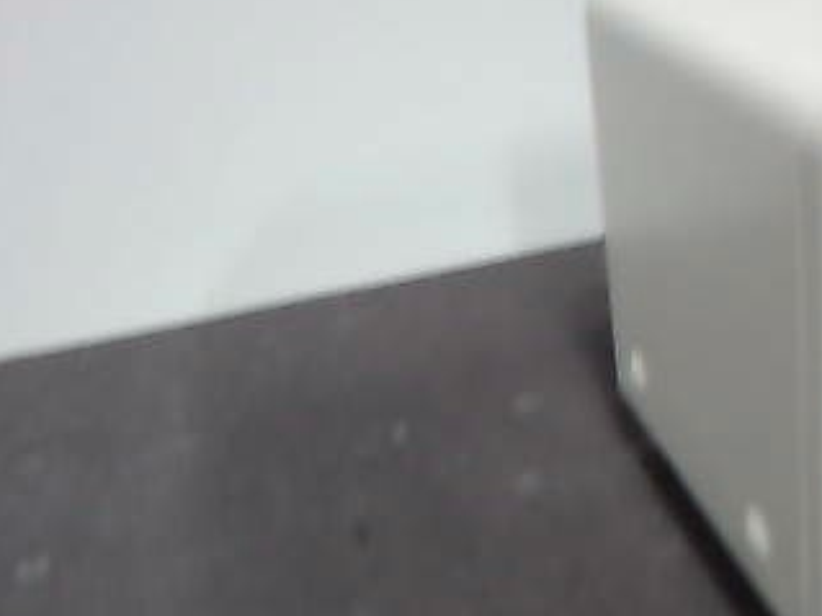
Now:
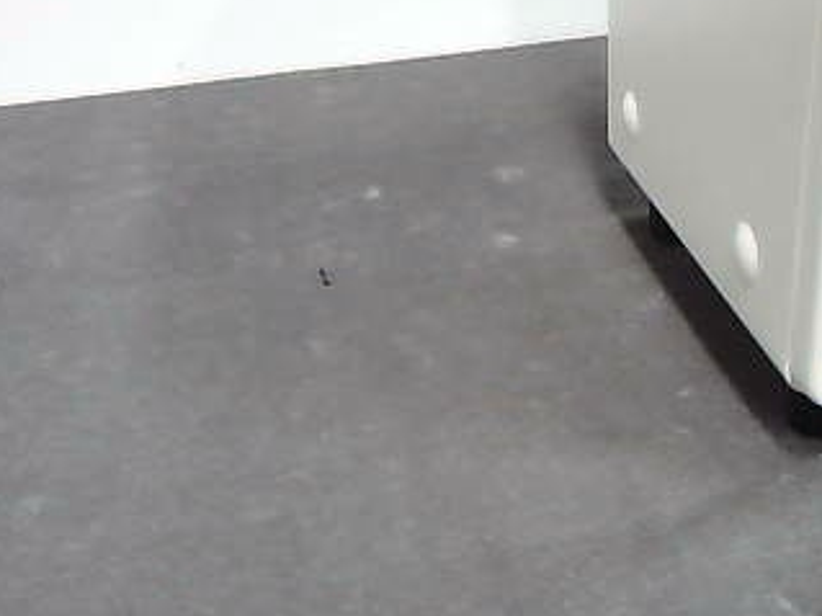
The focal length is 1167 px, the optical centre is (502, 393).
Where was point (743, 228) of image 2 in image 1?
[753, 512]
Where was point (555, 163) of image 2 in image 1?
[569, 389]
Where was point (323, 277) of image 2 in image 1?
[361, 533]
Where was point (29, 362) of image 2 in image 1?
out of view
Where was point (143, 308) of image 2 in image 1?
[194, 578]
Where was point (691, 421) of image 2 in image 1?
out of view
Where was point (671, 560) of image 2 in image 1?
out of view
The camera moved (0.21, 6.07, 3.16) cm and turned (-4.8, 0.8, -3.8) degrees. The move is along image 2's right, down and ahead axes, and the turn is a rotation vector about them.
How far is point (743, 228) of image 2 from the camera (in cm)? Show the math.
Same point in image 1: (753, 512)
Lens distortion: small
Corrected for the turn = (753, 512) rotated by (4.8, -0.8, 3.8) degrees = (730, 429)
Shift in y = 429 - 228 = 201 px
Pixels from centre = 429 - 393 = 36 px
Depth = (focal length · move down - pixels from centre · move ahead) / shift = (1167 · 6.07 - 36 · 3.16) / 201 = (7083.69 - 113.76) / 201 = 6969.93 / 201 = 34.7 cm
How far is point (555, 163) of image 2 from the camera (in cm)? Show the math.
Same point in image 1: (569, 389)
Lens distortion: small
Corrected for the turn = (569, 389) rotated by (4.8, -0.8, 3.8) degrees = (556, 295)
Shift in y = 295 - 163 = 132 px
Pixels from centre = 295 - 393 = -98 px
Depth = (focal length · move down - pixels from centre · move ahead) / shift = (1167 · 6.07 - (-98) · 3.16) / 132 = (7083.69 - (-309.68)) / 132 = 7393.37 / 132 = 56.0 cm
